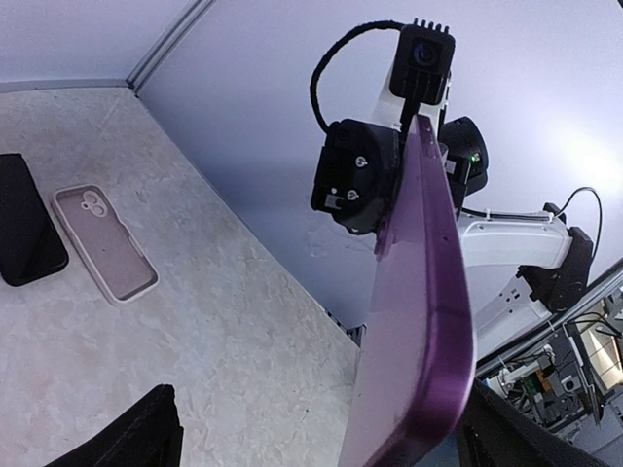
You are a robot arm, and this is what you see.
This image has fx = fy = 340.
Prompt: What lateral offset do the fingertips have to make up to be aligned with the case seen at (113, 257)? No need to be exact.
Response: left: 22 cm

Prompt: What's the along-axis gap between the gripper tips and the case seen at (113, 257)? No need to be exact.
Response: 23 cm

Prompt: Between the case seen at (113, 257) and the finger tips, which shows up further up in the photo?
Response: the case seen at (113, 257)

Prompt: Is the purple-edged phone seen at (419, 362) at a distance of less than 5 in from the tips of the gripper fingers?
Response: yes

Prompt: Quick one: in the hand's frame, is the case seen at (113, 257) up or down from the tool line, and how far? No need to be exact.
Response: down: 9 cm

